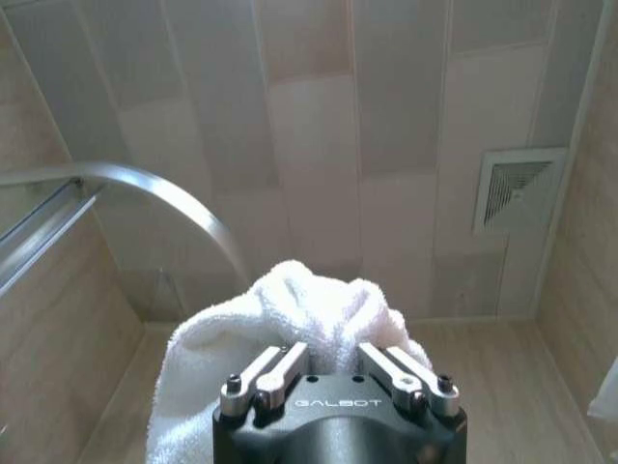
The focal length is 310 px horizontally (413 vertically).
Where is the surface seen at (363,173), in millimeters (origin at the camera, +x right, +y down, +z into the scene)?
(209, -191, 1272)

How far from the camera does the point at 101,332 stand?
1.478 m

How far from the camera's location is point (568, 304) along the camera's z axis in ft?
4.073

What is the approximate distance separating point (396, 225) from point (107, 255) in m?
1.381

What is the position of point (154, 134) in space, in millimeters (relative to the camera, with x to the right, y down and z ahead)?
(-646, -313, 1289)

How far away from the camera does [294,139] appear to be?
4.075 ft

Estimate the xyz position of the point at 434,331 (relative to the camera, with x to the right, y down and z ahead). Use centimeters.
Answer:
(59.9, 34.8, 153.7)

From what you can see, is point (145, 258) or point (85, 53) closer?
point (85, 53)

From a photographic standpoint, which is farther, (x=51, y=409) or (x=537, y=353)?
(x=537, y=353)

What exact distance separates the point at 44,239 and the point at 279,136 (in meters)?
0.771

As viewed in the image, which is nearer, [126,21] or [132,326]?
[126,21]

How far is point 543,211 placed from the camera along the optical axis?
1.262m

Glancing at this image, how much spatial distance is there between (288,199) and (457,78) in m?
0.726

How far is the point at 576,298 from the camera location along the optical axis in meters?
1.188

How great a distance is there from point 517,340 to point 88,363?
1.947 metres

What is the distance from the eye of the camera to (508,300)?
1.469 metres

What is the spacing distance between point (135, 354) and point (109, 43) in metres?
1.142

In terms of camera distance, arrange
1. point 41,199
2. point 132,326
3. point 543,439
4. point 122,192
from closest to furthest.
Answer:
point 41,199 < point 543,439 < point 122,192 < point 132,326

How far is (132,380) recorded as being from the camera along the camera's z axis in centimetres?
155.9

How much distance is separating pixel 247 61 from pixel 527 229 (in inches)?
48.45

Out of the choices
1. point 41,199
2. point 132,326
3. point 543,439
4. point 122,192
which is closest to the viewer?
point 41,199

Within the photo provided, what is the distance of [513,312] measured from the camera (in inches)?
58.86

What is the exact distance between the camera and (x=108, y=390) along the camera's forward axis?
58.83 inches
